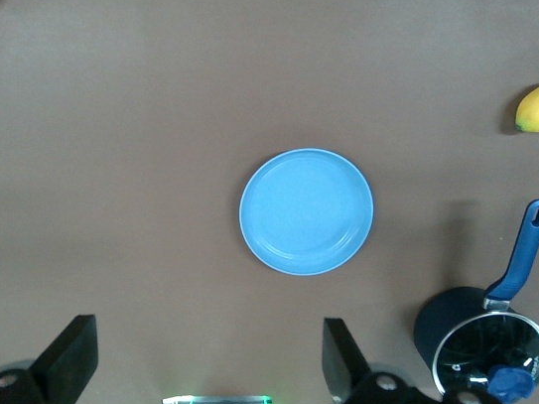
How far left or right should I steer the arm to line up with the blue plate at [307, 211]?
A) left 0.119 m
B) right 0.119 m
B
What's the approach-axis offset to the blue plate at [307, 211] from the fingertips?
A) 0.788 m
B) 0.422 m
B
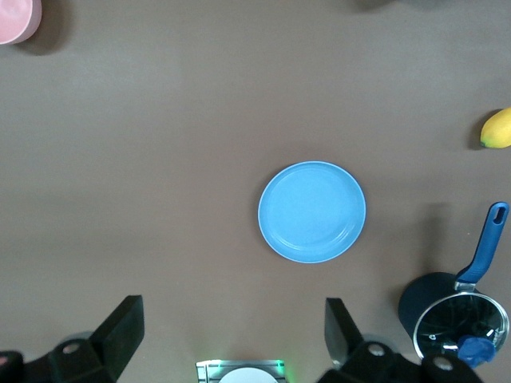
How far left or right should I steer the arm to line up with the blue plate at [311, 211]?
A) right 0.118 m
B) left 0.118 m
A
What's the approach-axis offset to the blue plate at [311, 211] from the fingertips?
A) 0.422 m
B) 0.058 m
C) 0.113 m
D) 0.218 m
A
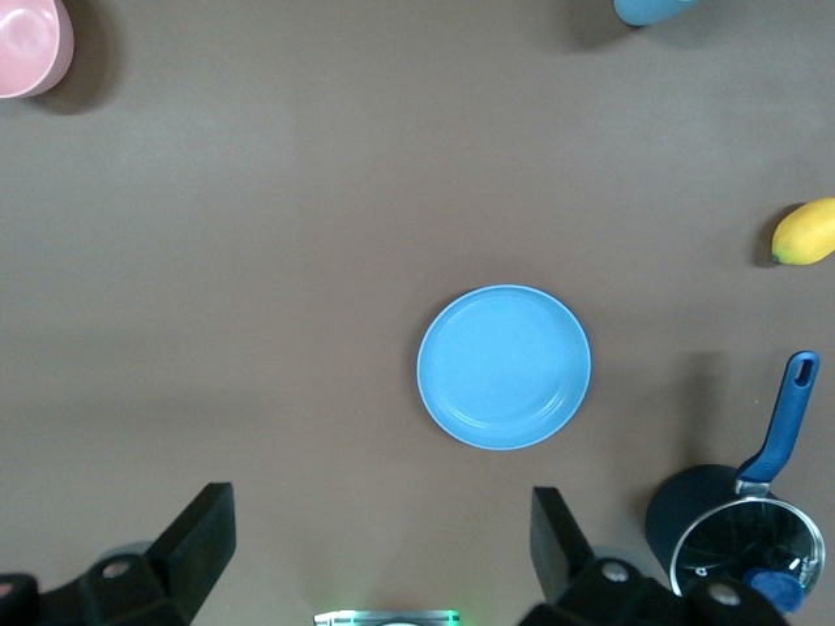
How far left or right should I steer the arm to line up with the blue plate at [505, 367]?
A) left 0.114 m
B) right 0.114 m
B
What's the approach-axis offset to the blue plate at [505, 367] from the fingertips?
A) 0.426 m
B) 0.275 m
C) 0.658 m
A
